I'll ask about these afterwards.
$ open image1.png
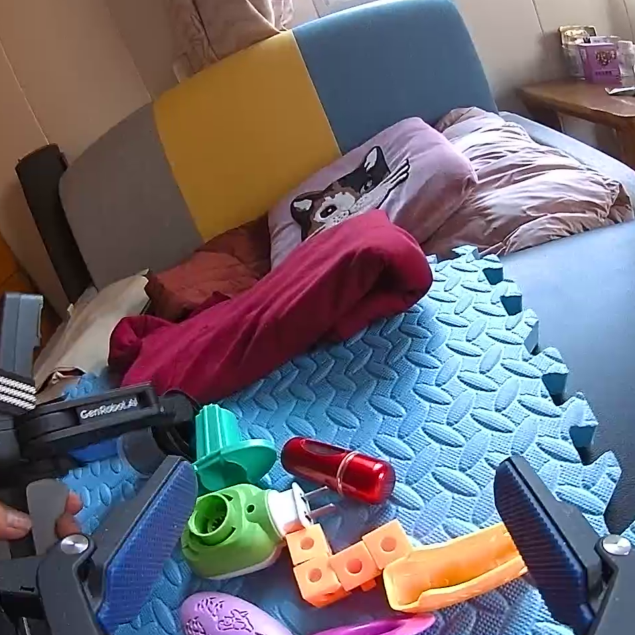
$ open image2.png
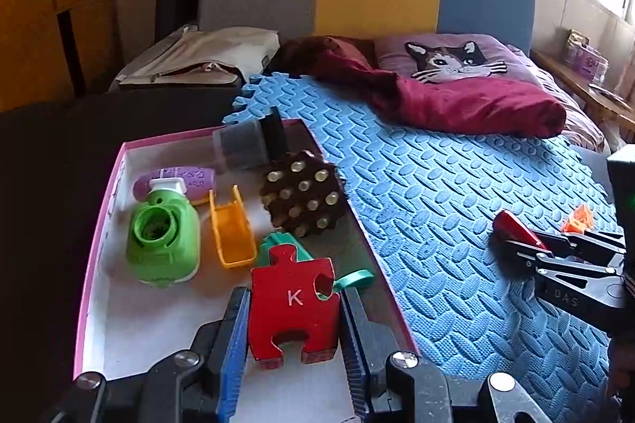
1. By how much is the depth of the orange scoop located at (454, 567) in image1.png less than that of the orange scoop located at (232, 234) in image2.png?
0.067 m
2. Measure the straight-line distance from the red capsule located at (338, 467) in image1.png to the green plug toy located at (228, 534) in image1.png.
~0.071 m
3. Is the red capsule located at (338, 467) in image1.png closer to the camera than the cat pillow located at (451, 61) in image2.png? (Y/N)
Y
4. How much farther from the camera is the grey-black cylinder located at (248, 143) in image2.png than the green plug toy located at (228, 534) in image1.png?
0.087 m
